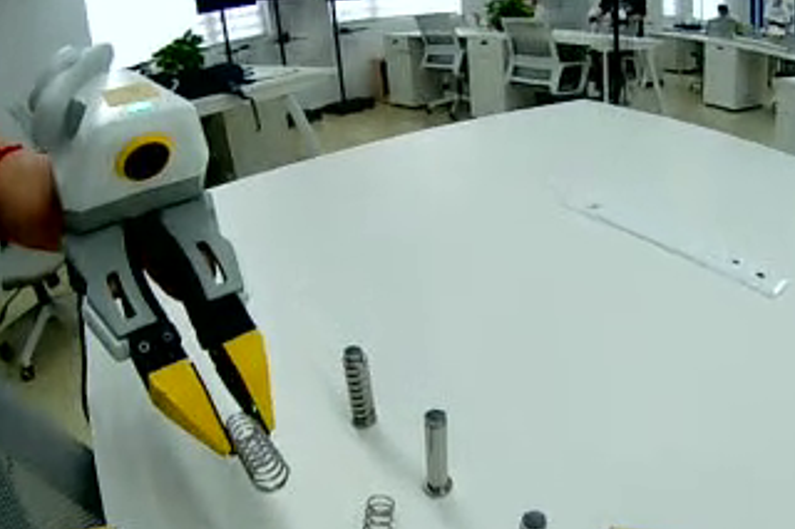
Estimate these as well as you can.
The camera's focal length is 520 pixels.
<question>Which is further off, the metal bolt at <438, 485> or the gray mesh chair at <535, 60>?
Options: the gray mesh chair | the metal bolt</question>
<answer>the gray mesh chair</answer>
